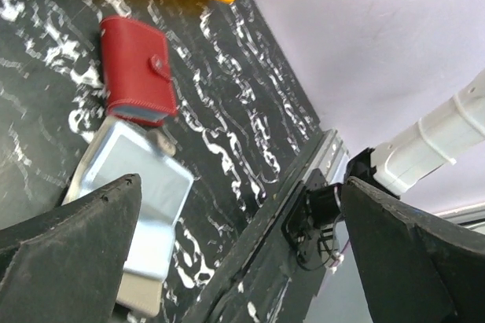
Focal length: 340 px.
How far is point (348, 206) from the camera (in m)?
0.141
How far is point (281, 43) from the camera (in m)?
0.764
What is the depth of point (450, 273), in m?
0.071
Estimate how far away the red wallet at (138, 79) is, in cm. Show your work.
True size ~ 11.1 cm
Endpoints: (133, 19), (143, 123)
Apparent size = sqrt((143 - 133)**2 + (123 - 19)**2) = 104 px
Distance from the camera = focal length * true size / apparent size = 340 * 11.1 / 104 = 36.3 cm
